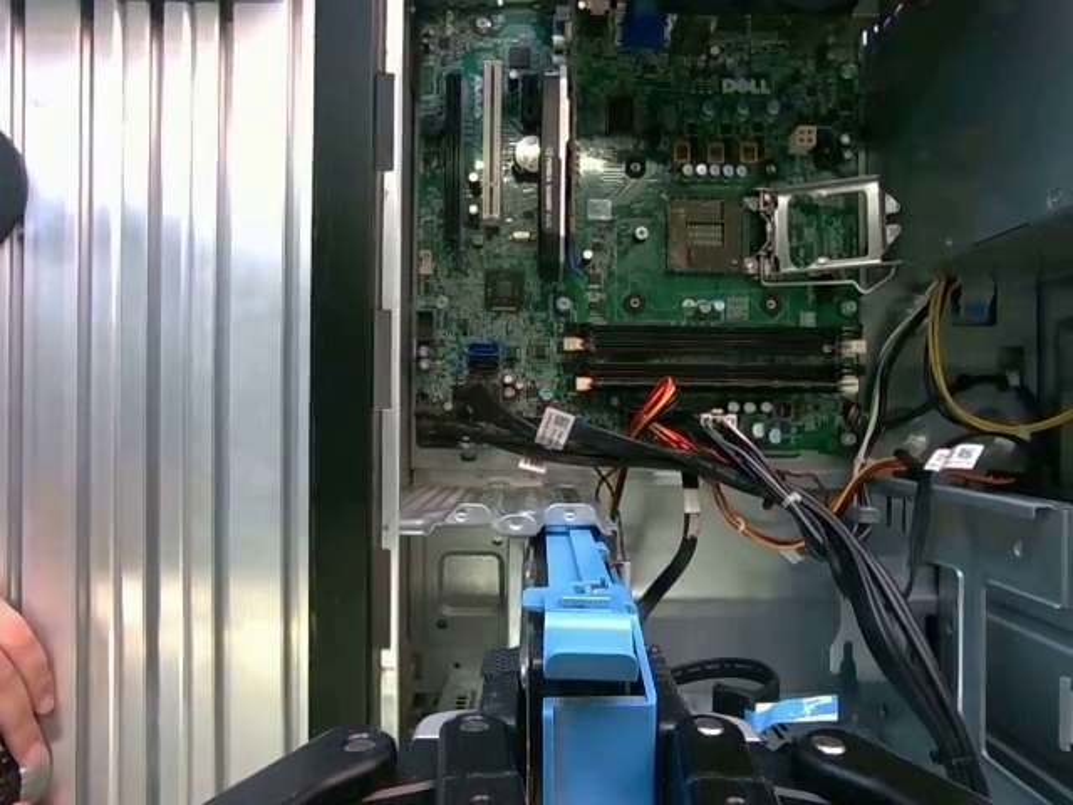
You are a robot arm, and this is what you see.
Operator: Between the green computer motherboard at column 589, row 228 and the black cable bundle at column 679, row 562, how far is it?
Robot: About 0.182 m.
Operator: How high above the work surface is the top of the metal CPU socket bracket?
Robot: About 0.040 m.
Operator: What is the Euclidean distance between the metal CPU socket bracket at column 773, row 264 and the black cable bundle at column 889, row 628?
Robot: About 0.194 m.
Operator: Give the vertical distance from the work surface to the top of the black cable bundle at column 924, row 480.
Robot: About 0.091 m.
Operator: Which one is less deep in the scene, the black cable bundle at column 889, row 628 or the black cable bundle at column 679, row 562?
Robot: The black cable bundle at column 889, row 628.
